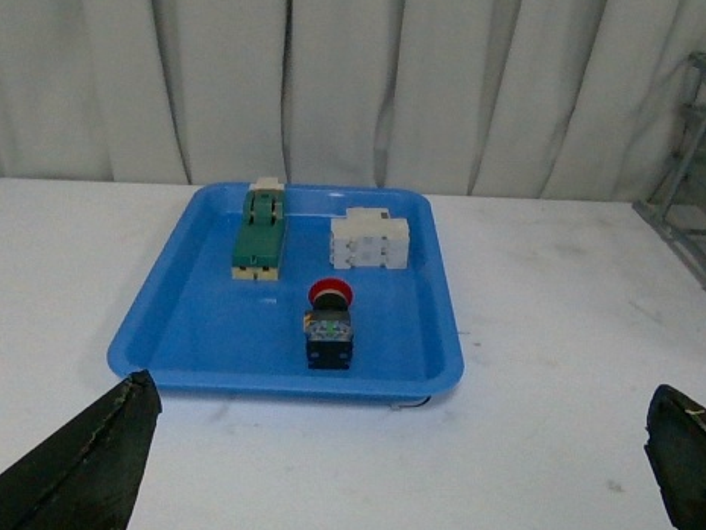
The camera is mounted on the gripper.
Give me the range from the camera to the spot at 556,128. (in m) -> 0.700 m, roughly.
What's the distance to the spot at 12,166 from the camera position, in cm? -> 73.5 cm from the camera.
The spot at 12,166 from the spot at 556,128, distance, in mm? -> The distance is about 658 mm.
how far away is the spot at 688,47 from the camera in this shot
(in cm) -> The camera is 64.2 cm from the spot at 688,47.
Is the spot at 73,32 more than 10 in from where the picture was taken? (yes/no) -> yes
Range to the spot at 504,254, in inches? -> Depth: 25.5 in.
